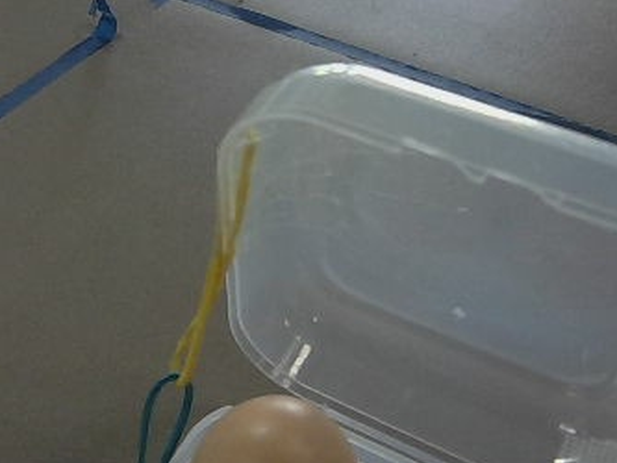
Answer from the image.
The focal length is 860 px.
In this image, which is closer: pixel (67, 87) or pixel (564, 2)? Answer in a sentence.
I'd say pixel (67, 87).
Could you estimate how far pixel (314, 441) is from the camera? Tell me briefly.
19.4 cm.
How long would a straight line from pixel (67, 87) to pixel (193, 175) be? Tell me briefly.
8.5 cm
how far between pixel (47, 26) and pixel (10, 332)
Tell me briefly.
Looks like 20.1 cm.
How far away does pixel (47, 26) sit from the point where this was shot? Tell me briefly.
Around 43.1 cm.
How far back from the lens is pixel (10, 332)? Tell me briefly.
Maybe 29.1 cm.
